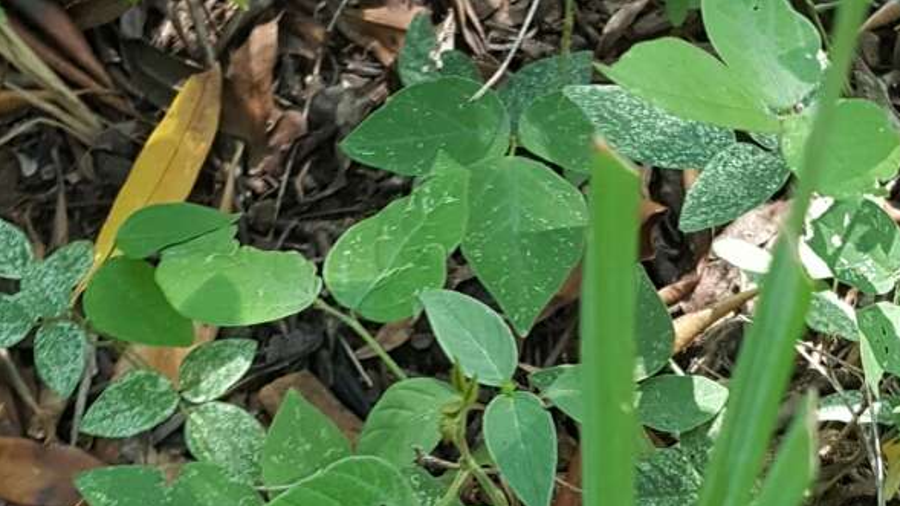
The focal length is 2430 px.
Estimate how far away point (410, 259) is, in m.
0.563
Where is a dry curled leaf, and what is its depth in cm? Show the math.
Pixel: (168, 155)
Edges: (103, 256), (219, 71)
Size in pixels = √((219 - 103)² + (256 - 71)²) = 218 px
True size ≈ 6.6 cm
Depth = focal length · true size / size in pixels = 2430 · 6.6 / 218 = 73.6 cm
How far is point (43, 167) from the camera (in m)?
0.746
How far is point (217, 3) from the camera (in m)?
0.770
